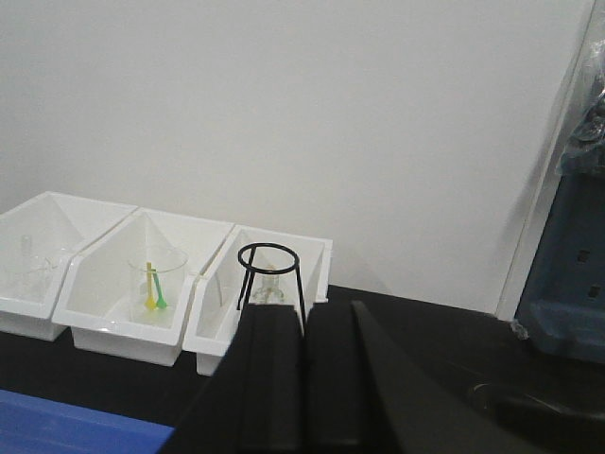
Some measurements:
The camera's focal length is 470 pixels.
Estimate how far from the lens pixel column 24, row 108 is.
30.7 inches.

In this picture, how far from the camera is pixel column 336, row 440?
2.8 inches.

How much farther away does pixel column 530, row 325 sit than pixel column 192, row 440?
25.5 inches.

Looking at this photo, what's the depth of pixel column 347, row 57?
26.8 inches.

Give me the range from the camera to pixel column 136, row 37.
28.1 inches.

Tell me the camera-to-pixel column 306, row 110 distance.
28.2 inches.

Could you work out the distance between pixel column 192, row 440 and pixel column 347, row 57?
26.5 inches.

